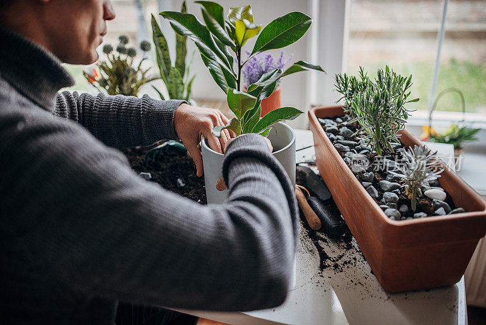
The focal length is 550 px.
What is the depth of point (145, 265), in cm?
75.0
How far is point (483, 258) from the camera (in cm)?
142.3
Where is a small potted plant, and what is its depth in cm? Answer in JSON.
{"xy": [120, 70], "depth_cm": 139.3}
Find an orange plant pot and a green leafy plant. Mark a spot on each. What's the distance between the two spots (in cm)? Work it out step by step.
Orange plant pot: at (272, 101), depth ≈ 132.8 cm
Green leafy plant: at (377, 106), depth ≈ 102.8 cm
Gap across the image ≈ 18.6 cm
Depth gap = 132.8 − 102.8 = 30.0 cm
Straight-line distance = √(gap across the image² + depth gap²) = √(18.6² + 30.0²) = 35.3 cm
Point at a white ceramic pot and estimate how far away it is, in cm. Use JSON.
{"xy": [280, 153], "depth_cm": 100.9}
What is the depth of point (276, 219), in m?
0.819
